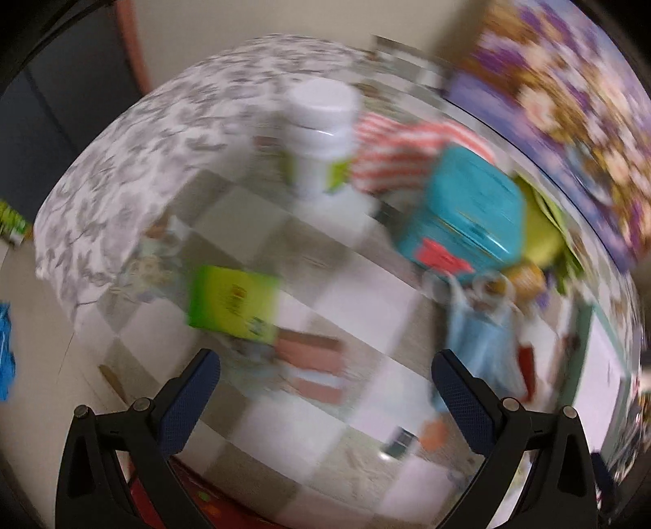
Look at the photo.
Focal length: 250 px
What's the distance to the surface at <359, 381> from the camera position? The surface at <359, 381> sits about 163 millimeters away.
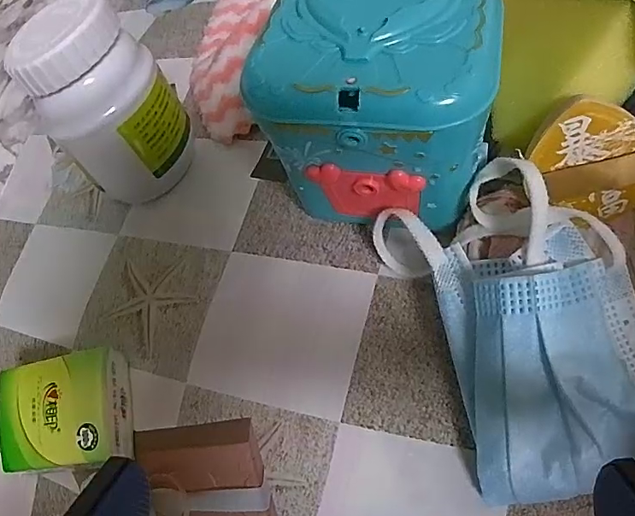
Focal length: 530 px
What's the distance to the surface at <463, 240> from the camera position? The surface at <463, 240> sits about 184 millimeters away.
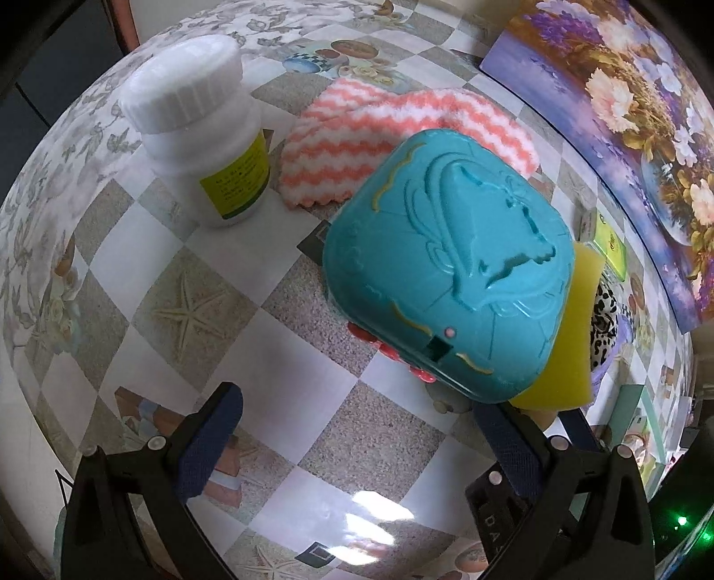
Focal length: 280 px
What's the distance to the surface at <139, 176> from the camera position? The surface at <139, 176> sits about 145 millimeters away.
